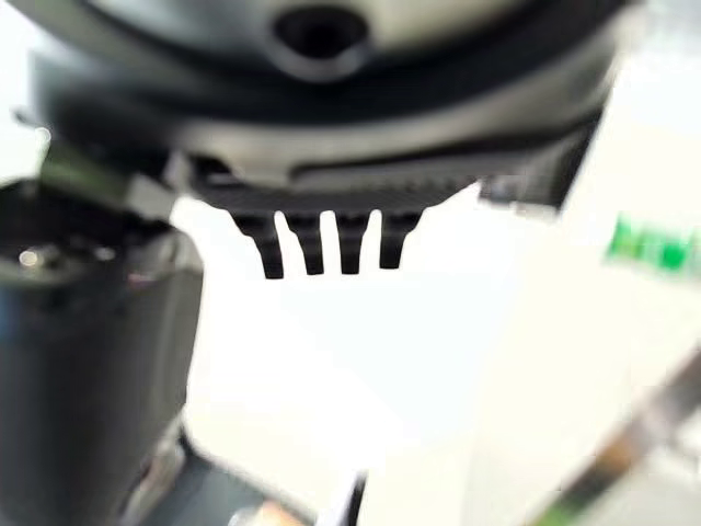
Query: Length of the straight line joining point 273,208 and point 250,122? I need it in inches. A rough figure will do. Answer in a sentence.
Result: The estimated distance from point 250,122 to point 273,208 is 1 in.
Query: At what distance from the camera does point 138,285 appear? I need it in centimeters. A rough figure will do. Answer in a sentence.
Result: Measured from the camera, point 138,285 is 6 cm away.
